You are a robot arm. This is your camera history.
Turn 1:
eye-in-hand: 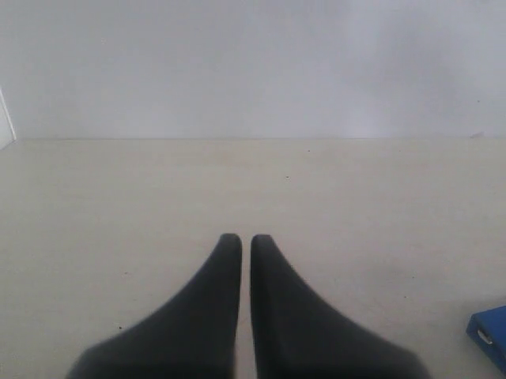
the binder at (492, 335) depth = 30 centimeters
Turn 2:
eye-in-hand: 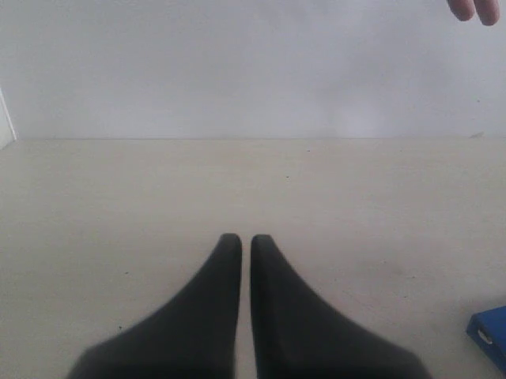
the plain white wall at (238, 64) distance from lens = 59 centimeters
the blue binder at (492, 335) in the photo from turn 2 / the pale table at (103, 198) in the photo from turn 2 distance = 44 centimeters
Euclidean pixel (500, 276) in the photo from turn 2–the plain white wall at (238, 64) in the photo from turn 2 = 43 centimeters
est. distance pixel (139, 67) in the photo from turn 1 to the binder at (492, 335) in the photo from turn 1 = 54 centimeters
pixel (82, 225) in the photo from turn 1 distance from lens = 46 centimeters
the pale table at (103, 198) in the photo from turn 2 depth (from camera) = 51 centimeters
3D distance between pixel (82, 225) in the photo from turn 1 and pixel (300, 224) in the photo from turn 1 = 26 centimeters
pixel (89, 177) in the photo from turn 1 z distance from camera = 56 centimeters
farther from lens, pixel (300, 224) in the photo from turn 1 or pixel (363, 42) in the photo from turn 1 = Pixel (363, 42) in the photo from turn 1
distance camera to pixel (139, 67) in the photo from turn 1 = 59 centimeters
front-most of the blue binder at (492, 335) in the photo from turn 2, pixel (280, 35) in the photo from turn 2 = The blue binder at (492, 335) in the photo from turn 2
